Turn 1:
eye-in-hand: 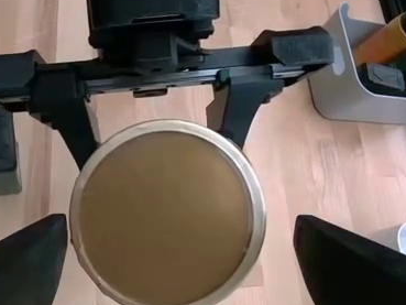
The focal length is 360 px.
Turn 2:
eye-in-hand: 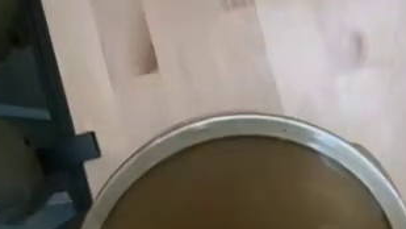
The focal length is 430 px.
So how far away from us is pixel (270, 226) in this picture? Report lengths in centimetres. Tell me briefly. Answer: Looks like 7.2 cm.
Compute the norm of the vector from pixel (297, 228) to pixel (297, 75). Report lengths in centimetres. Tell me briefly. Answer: Roughly 30.1 cm.
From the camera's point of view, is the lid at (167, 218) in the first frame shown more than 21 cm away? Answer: nope
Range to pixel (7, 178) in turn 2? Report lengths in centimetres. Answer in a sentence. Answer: I'd say 70.8 cm.
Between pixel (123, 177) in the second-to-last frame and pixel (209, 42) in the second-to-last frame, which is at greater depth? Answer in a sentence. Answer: Pixel (209, 42) in the second-to-last frame is deeper.
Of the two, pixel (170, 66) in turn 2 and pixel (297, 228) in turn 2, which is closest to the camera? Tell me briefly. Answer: pixel (297, 228) in turn 2
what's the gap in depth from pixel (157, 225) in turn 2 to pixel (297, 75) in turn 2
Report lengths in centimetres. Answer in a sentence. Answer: My estimate is 28.8 cm.
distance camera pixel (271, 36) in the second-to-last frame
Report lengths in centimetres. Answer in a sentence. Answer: Its depth is about 18.6 cm.
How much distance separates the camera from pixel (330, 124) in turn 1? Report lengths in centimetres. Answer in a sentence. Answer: It's 53.4 cm away.
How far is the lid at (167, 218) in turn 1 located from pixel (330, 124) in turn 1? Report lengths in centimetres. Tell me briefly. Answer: Just about 46.9 cm.
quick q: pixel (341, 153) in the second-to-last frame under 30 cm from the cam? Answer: nope
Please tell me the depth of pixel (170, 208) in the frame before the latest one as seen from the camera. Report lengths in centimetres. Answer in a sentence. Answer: It's roughly 10.8 cm from the lens.
